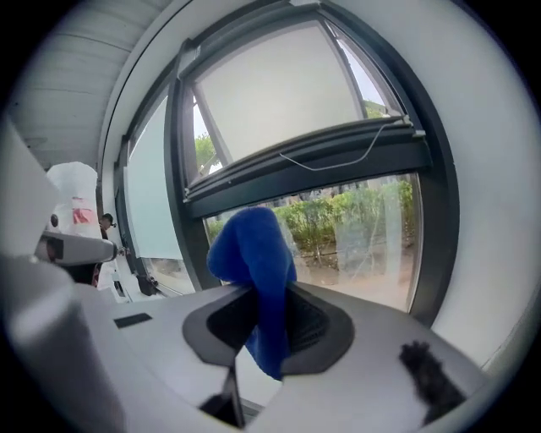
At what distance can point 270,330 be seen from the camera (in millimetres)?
82

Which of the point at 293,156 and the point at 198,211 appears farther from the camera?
the point at 198,211

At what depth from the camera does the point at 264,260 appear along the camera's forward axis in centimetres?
9.2

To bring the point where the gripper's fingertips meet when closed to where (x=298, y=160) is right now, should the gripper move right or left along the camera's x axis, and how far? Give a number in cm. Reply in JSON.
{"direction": "right", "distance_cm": 7.4}

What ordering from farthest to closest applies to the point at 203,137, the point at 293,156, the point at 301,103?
the point at 203,137, the point at 301,103, the point at 293,156

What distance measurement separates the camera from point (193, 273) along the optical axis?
0.500 metres

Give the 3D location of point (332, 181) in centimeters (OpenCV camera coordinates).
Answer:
(14.9, -8.8, 29.1)

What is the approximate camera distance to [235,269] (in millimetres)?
103

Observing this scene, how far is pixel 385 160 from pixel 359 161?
0.067 metres

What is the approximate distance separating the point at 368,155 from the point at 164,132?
0.843 metres

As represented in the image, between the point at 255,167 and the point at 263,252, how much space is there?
29.5 cm

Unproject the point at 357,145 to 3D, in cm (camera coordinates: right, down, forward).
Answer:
(19.8, -16.8, 24.1)

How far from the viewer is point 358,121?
23.0 centimetres

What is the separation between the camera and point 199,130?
0.594 meters

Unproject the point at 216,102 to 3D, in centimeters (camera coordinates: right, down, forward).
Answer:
(-31.6, -65.5, 55.0)

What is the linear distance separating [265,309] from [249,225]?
67 mm

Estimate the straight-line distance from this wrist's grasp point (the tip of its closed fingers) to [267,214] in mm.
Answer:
55

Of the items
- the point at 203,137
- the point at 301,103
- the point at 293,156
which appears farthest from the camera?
the point at 203,137

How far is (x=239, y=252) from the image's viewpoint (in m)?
0.103

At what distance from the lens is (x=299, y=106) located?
45.8 centimetres

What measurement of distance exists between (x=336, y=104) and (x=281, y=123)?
0.260m

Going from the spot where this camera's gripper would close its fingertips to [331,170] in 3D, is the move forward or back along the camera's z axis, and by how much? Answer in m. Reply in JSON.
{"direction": "forward", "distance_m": 0.179}

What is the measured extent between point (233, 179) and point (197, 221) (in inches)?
12.57

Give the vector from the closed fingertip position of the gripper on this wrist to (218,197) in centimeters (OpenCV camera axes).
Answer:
(-18.1, -12.2, 32.0)

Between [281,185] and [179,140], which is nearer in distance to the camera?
[281,185]

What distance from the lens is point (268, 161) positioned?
1.053 ft

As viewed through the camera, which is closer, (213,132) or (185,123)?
(185,123)
